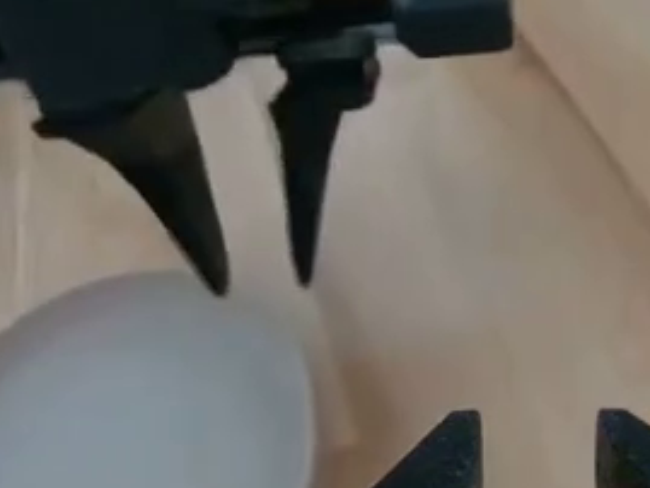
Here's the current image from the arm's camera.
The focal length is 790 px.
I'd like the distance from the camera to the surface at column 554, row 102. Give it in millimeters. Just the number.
349
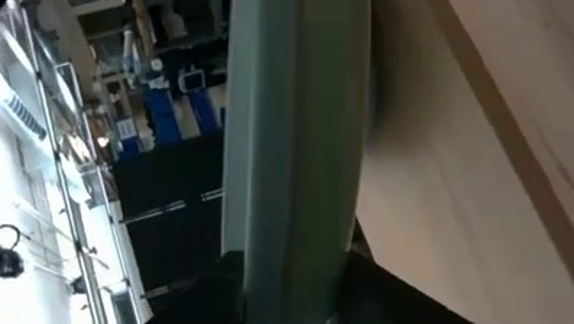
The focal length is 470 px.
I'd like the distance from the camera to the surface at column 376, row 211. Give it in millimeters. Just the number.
352
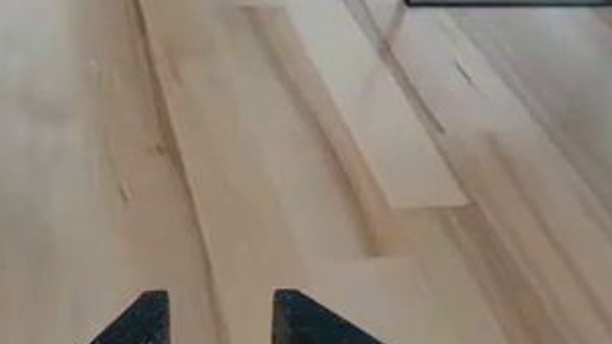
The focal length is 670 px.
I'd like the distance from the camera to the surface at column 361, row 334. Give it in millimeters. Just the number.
91
